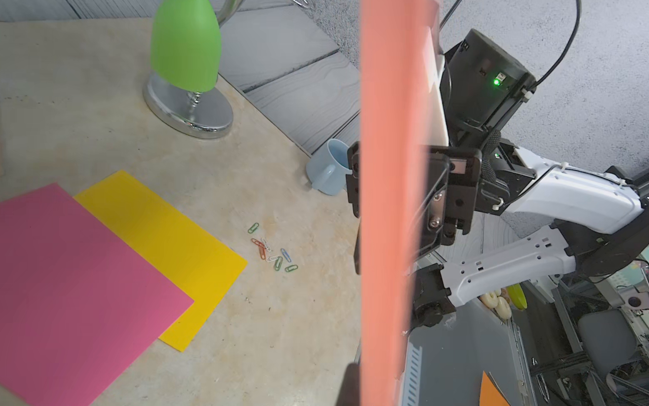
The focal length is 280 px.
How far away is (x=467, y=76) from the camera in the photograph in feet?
0.702

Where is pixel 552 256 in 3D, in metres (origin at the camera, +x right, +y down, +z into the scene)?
(0.342, 0.075, 0.379)

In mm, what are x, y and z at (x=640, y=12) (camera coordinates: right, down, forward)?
(555, -316, 442)

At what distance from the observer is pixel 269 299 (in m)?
0.438

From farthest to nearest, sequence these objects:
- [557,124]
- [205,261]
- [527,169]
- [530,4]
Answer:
[557,124] → [530,4] → [205,261] → [527,169]

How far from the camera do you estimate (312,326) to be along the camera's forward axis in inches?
17.87

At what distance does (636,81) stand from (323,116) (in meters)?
0.653

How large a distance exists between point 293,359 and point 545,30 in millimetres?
706

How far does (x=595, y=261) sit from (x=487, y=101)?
0.320 meters

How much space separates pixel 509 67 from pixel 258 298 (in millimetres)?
402

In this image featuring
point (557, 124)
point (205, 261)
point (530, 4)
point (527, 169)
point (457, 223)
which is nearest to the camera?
point (457, 223)

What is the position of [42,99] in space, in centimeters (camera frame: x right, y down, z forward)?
(-37.0, -12.8, 42.5)

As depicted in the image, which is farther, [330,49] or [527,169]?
[330,49]

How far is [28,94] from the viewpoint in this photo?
41.7 centimetres

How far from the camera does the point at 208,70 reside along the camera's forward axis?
409mm

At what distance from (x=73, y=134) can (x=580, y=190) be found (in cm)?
64.9

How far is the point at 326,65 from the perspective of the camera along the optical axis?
0.675 m

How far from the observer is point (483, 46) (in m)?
0.200

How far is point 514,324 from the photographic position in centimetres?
88.4

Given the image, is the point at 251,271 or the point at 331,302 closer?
the point at 251,271

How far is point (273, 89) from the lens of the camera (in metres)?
0.743

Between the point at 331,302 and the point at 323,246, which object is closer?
the point at 331,302

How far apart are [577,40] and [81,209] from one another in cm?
83.4
